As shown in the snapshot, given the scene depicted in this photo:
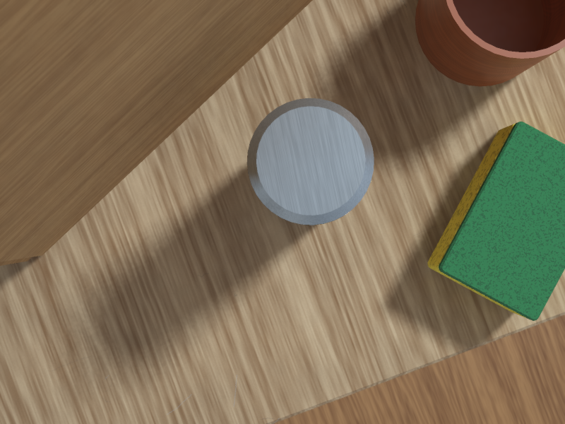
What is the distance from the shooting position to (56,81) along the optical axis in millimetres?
247

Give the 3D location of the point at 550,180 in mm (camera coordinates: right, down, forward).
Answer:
(143, -17, 417)

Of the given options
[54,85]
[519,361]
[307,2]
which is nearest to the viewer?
[54,85]

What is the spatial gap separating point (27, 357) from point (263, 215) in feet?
0.526

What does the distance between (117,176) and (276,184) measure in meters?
0.146

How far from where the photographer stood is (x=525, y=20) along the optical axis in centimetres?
45.2

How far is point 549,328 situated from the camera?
1154 millimetres

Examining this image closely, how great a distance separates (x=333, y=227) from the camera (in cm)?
45.5

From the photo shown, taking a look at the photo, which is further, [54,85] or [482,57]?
[482,57]

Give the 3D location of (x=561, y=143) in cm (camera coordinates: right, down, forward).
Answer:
(14.9, -3.6, 41.7)

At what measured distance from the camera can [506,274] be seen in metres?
0.416

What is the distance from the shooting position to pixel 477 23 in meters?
0.452

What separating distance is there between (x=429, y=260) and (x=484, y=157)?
0.223 feet

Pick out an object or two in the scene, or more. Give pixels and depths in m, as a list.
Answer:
- can [310, 161]: 0.321 m

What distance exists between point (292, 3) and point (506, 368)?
0.871 metres

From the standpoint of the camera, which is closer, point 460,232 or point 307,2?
point 460,232

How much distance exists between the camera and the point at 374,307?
0.455 m

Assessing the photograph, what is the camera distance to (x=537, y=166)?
1.367ft
